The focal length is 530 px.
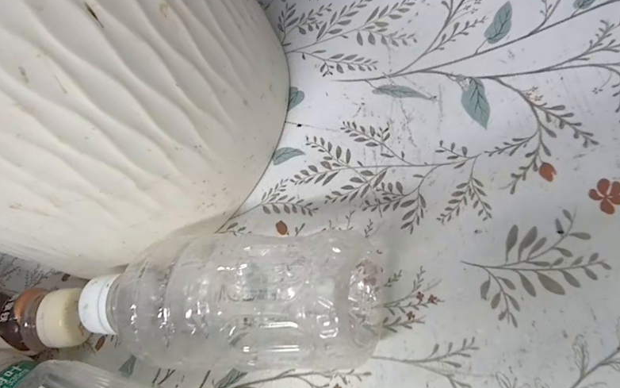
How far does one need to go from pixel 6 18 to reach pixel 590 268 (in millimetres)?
259

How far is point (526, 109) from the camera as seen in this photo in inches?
11.29

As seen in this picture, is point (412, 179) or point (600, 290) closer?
point (600, 290)

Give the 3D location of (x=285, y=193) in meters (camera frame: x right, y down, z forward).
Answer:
(-0.013, -0.001, 0.335)

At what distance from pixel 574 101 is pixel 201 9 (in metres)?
0.202

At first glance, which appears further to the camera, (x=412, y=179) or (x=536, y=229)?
(x=412, y=179)

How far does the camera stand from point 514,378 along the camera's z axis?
23.7 centimetres

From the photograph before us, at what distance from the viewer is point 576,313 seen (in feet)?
0.771

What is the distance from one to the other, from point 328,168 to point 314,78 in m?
0.070

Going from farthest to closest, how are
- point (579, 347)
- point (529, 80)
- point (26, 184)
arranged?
point (529, 80), point (26, 184), point (579, 347)

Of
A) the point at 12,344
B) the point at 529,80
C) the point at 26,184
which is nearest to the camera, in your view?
the point at 26,184

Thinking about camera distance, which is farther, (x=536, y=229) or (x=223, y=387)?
(x=223, y=387)

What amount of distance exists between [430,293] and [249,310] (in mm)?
92

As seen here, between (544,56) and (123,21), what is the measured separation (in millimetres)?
225

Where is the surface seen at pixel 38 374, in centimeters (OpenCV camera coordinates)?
(-13.2, 8.3, 28.5)

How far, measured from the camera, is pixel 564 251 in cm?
24.8

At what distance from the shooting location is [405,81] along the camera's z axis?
1.084 feet

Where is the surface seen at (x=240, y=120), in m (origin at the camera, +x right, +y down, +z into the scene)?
(-0.038, -0.041, 0.313)

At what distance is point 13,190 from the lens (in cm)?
25.2

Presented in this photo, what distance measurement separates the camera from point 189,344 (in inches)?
10.10

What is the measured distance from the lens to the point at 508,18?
1.038ft

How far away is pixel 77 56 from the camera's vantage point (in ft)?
0.737

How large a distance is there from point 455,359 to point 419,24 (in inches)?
7.98
